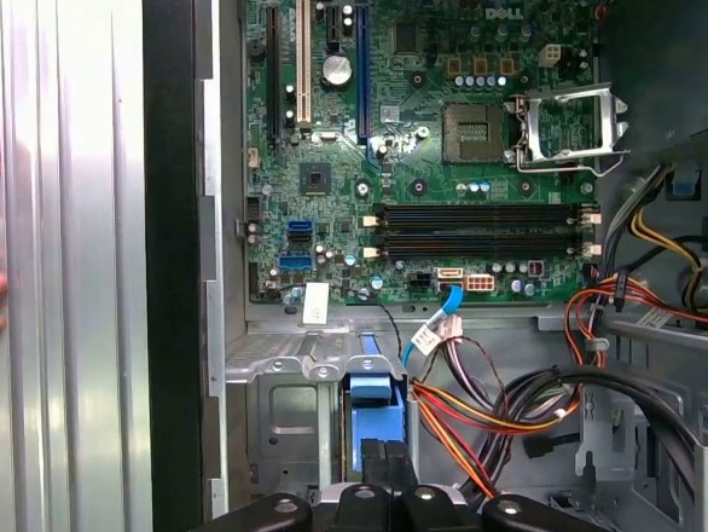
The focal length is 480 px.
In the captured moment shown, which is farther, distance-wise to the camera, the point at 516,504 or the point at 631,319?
the point at 631,319

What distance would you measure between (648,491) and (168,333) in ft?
1.150

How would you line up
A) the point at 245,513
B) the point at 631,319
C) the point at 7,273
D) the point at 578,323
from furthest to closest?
the point at 7,273 > the point at 578,323 > the point at 631,319 > the point at 245,513

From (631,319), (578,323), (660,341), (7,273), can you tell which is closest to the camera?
(660,341)

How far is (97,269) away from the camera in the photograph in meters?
0.348

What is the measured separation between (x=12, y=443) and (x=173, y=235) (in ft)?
0.948

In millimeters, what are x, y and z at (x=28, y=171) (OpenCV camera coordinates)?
(-238, -69, 347)

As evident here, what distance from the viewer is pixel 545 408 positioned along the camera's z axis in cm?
31.4

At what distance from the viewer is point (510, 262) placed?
1.079 ft

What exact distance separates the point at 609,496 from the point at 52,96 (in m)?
0.484

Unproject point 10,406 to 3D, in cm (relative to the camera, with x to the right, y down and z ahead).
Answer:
(-25.3, 10.4, 34.6)

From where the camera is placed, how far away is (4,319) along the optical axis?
34.5cm

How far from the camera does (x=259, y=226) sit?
326 mm

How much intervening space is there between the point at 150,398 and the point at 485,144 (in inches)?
10.42

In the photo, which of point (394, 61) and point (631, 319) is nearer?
point (631, 319)

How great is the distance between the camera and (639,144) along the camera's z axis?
0.297m

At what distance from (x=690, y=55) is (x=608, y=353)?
0.588ft

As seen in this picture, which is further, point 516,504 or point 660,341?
point 660,341

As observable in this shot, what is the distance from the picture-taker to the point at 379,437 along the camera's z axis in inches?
7.56

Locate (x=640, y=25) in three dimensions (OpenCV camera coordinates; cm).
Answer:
(17.7, -14.8, 29.4)

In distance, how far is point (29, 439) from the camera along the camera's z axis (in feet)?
1.137

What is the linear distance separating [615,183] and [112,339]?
38.5 centimetres

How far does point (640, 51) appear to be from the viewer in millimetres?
295
